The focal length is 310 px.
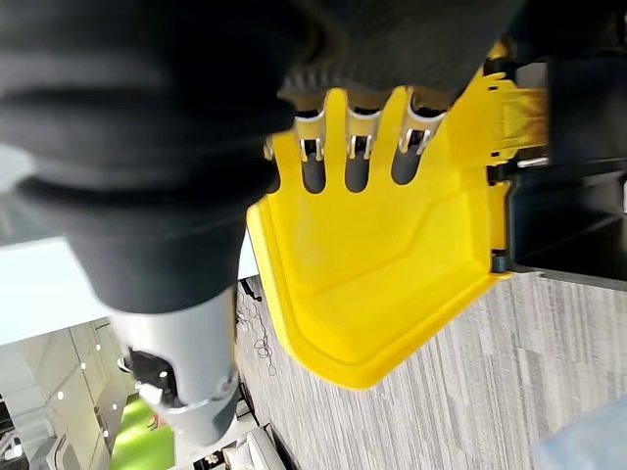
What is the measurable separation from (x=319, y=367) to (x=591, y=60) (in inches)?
12.07

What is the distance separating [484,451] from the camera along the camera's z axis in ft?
2.91

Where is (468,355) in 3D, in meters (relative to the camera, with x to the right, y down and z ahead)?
(0.466, 0.297, 0.858)

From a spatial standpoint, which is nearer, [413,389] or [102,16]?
[102,16]

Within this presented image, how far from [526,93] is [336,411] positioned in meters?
1.67

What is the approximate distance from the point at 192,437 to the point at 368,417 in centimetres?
147.7

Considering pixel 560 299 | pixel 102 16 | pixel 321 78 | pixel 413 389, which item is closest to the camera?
pixel 102 16

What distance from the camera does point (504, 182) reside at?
0.32 m

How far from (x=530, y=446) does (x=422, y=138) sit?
974 millimetres

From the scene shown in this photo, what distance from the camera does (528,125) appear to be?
0.952 feet

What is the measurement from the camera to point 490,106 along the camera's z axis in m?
0.28

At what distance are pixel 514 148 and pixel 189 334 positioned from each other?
0.35 m

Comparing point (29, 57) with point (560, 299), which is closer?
point (29, 57)

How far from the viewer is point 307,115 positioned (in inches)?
5.00

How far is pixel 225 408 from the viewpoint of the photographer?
91 millimetres

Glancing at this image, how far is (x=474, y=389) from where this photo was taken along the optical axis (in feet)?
2.85

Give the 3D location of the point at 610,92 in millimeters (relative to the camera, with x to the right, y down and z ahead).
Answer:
(249, -125, 245)

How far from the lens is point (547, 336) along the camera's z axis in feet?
2.21

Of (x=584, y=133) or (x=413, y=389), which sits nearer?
(x=584, y=133)

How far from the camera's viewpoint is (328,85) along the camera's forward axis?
0.210ft

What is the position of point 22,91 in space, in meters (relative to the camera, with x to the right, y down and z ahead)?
(-0.037, -0.021, 0.040)

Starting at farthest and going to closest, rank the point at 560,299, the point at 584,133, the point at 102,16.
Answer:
the point at 560,299
the point at 584,133
the point at 102,16
